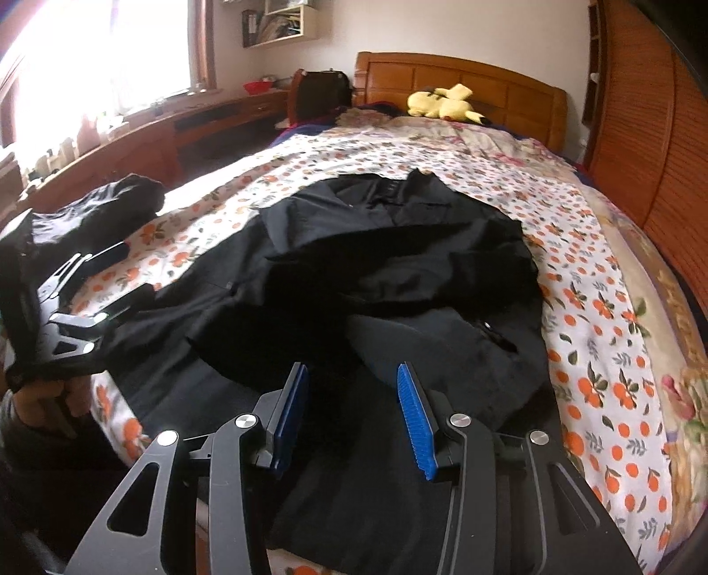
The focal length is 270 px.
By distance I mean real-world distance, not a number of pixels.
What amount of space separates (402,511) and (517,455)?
0.404ft

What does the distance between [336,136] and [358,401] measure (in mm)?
1196

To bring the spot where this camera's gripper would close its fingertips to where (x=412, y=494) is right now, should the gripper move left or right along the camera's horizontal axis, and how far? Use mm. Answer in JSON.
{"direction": "right", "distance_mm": 39}

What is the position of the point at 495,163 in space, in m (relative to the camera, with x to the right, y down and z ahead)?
(0.539, -0.524, 0.841)

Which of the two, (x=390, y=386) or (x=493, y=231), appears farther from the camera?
(x=493, y=231)

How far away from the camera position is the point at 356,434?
0.187 m

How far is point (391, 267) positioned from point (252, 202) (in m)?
0.382

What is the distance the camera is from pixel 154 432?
0.170 m

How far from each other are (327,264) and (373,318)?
7.6 centimetres

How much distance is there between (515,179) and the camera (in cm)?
70.9

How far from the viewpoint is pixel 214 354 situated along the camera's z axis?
19.6cm

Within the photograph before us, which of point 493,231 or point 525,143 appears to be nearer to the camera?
point 493,231

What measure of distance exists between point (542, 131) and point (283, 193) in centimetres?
176.0

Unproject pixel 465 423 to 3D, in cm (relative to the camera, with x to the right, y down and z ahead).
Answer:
(3.4, 3.8, 7.3)

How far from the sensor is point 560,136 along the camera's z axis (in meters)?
1.159

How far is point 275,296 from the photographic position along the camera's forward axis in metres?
0.218

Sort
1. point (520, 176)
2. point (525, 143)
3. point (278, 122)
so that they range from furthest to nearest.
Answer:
point (278, 122)
point (525, 143)
point (520, 176)

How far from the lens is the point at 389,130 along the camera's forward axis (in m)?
1.222

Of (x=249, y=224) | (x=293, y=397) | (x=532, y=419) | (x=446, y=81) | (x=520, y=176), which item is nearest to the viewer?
(x=293, y=397)

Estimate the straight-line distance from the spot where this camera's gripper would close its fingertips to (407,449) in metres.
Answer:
0.092

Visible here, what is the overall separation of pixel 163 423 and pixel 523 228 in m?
0.654

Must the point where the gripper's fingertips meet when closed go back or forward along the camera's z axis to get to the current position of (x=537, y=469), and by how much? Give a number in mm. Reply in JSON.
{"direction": "back", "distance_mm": 79}

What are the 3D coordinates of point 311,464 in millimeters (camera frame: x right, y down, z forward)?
(-31, 118, 170)

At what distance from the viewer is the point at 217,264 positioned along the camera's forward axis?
0.348 meters

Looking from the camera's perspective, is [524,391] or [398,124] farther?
[398,124]

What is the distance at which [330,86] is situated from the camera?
49.41 inches

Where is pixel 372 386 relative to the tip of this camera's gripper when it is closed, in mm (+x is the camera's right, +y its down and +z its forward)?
(14, 34, 88)
